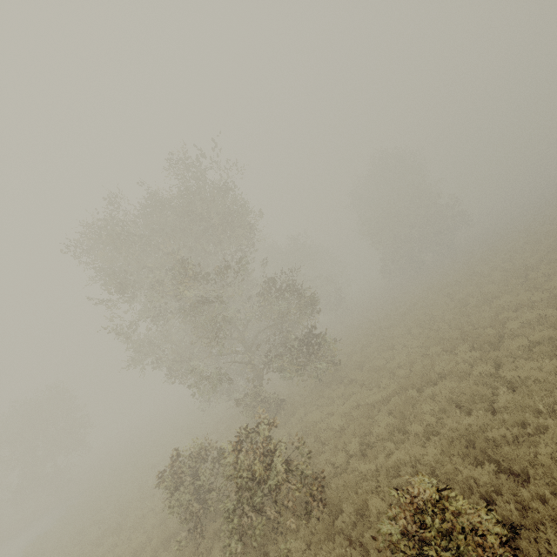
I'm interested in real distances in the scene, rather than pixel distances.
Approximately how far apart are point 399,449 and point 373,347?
1130cm

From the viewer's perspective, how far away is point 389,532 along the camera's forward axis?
418cm

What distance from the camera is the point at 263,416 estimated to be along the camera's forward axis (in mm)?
9445

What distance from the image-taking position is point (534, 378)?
7.97 meters

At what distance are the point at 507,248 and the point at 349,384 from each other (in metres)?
20.8

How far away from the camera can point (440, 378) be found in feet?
37.0

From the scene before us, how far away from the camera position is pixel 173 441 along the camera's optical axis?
2470 centimetres

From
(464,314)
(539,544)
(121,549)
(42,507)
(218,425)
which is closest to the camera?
(539,544)

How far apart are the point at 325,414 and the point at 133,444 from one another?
105 feet

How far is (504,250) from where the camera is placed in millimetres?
24891

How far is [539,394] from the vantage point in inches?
291

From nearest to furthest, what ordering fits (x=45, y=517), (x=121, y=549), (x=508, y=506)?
(x=508, y=506), (x=121, y=549), (x=45, y=517)

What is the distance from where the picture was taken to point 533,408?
7.17 m

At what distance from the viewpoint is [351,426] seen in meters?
10.5

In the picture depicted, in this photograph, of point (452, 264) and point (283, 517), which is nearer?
point (283, 517)

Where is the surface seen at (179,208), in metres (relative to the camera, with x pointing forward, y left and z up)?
(18.03, 6.40, 4.54)

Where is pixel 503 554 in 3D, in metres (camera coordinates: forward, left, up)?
(4.05, -3.27, -4.02)

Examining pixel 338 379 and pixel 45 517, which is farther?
pixel 45 517

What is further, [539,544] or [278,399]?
[278,399]

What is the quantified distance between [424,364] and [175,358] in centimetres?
1483

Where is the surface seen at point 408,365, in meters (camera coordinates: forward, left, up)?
(13.36, -6.24, -4.15)
